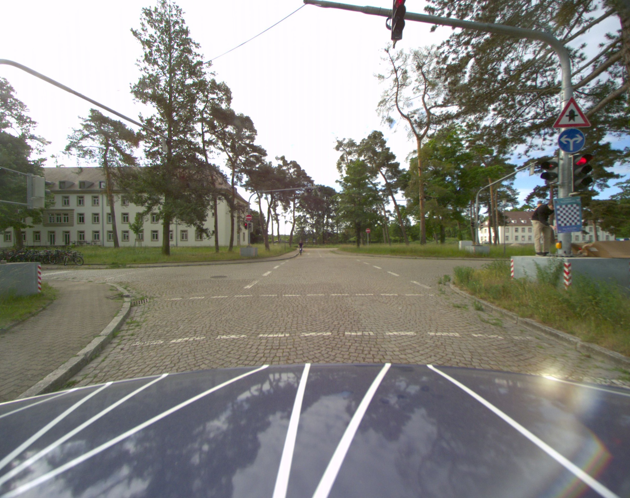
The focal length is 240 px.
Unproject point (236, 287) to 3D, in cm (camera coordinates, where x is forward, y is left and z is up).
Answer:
(884, 294, -145)

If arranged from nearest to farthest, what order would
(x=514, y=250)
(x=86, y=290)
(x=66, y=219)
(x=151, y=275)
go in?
(x=86, y=290)
(x=151, y=275)
(x=514, y=250)
(x=66, y=219)

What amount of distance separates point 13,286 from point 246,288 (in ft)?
19.0

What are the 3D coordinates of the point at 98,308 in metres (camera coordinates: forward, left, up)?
(6.15, 5.73, -1.58)

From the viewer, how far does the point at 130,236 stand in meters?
45.8

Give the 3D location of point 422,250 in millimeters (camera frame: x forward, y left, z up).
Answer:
(25802, -11530, -208)

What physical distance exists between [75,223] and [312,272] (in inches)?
2290

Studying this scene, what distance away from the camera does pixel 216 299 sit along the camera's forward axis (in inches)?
284

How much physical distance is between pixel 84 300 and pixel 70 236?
63.7m

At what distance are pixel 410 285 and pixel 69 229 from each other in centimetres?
6409

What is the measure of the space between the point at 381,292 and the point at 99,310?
798cm

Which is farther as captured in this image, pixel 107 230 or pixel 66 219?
pixel 66 219

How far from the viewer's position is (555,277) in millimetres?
5438

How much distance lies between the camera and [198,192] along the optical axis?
64.3ft

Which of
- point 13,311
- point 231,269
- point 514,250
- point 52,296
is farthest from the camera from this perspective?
point 514,250

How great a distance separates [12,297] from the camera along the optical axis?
5531 mm

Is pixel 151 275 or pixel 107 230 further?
pixel 107 230

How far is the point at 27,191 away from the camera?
21.5ft

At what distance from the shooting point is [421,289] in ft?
27.7

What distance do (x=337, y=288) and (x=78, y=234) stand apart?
2397 inches

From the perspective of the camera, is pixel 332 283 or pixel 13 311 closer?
pixel 13 311

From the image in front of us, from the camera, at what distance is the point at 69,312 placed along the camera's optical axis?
5710 mm

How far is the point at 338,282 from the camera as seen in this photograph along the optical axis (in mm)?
9653
